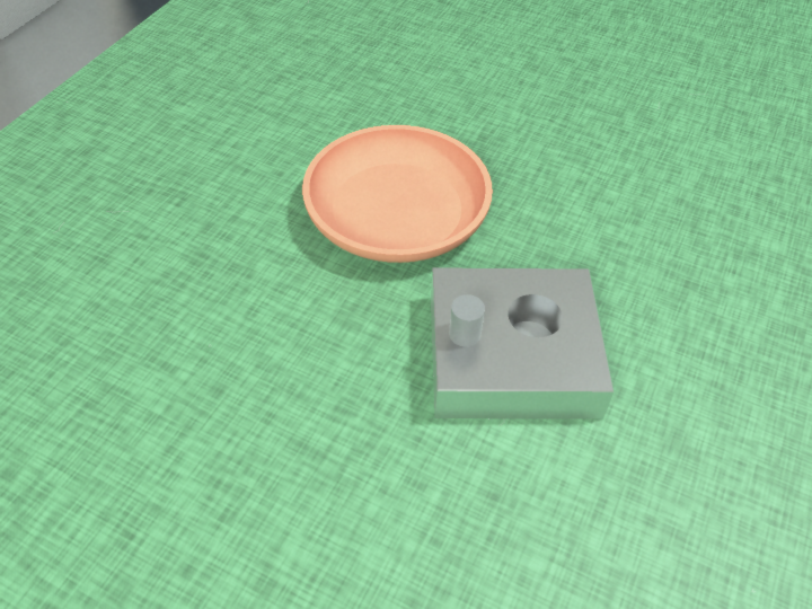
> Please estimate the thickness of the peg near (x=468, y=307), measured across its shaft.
1.5 cm
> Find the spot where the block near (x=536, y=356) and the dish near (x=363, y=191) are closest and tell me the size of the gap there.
1.5 cm
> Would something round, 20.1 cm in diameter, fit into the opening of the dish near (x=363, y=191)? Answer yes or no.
No
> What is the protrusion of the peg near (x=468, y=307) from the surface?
2.0 cm
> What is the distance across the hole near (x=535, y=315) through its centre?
2.7 cm
